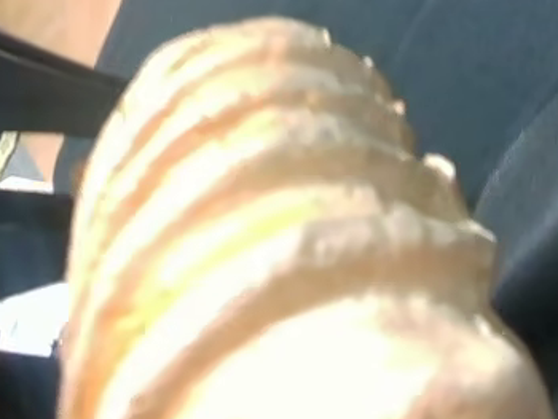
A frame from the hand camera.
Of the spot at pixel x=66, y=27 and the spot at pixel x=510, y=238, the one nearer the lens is the spot at pixel x=510, y=238.
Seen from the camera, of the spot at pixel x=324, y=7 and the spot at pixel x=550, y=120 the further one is the spot at pixel x=324, y=7.
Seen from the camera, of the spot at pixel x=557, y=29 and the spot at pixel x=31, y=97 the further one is the spot at pixel x=557, y=29.
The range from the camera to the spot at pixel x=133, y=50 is 66 centimetres.
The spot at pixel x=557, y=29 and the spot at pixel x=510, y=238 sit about 10 centimetres from each other.
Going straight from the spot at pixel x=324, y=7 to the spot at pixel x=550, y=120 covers 20 centimetres.
